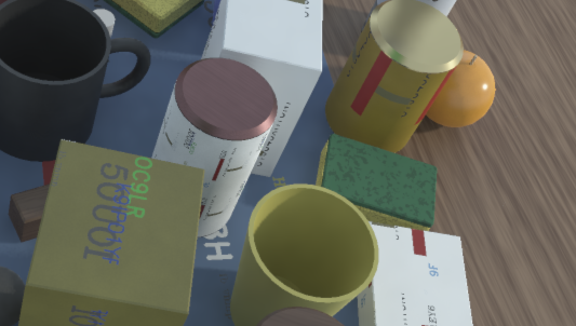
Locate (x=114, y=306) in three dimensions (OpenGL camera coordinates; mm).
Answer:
(-75, -61, -405)

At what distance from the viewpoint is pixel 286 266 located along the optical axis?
25.56 inches

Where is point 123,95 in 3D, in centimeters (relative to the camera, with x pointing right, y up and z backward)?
(-12.5, 5.1, -71.6)

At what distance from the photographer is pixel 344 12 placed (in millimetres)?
848

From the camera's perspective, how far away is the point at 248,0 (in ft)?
2.084

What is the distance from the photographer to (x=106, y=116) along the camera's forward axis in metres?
0.699

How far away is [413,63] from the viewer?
0.670 meters

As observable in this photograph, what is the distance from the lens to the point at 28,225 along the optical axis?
0.603 meters

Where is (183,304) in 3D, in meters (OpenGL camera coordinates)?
(-0.045, -0.061, -0.410)

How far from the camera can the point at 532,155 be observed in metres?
0.810

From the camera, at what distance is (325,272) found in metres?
0.631

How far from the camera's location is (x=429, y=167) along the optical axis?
730mm
